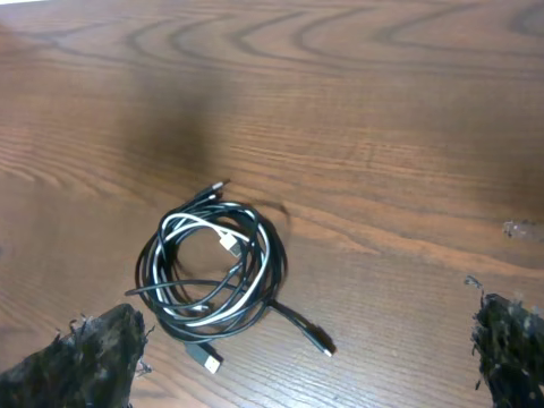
[INFO] depth offset the spot at (93, 96) relative to the spot at (513, 329): 50.4 cm
[INFO] the spot at (444, 20) distance to camera: 38.0 cm
[INFO] the spot at (258, 292)-the spot at (334, 84) closer to camera: the spot at (258, 292)
[INFO] lens-to-spot at (243, 169) distance: 42.4 cm
[INFO] camera range to the spot at (508, 27): 35.0 cm
[INFO] distance the spot at (508, 27) to the spot at (93, 96): 55.6 cm
